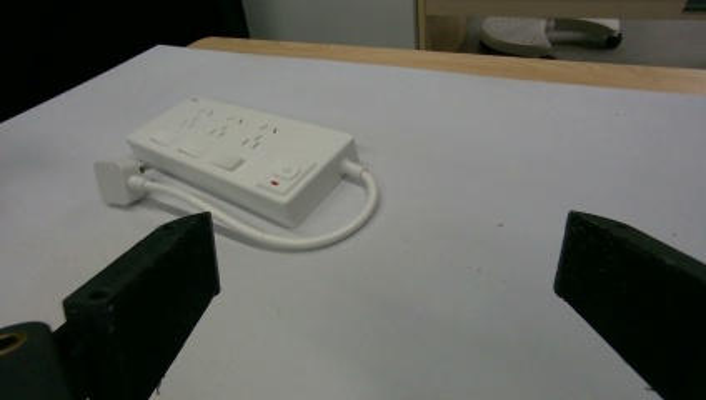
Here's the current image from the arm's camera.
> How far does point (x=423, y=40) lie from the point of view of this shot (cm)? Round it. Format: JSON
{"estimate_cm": 143}
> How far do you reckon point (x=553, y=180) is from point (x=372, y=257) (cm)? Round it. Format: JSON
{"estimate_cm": 14}
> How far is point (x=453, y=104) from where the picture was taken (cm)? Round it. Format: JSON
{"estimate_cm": 34}
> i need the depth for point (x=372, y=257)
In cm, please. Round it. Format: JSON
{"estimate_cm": 23}
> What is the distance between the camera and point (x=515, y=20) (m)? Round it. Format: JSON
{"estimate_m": 1.73}
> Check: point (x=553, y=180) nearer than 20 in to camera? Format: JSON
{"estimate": true}
